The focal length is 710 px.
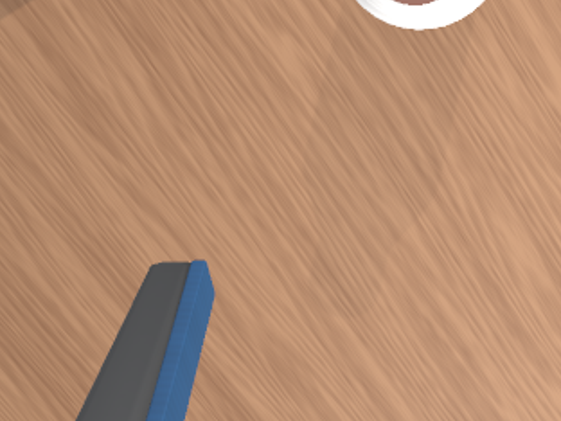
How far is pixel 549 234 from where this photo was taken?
35.7cm

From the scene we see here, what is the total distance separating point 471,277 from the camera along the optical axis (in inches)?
14.85

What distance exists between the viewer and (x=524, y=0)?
12.18 inches

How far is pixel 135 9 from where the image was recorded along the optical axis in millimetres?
355

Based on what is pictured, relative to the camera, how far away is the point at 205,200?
392 millimetres

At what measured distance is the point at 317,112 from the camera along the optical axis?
0.356 metres

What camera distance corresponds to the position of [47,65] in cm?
37.9

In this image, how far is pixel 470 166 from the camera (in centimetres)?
35.0
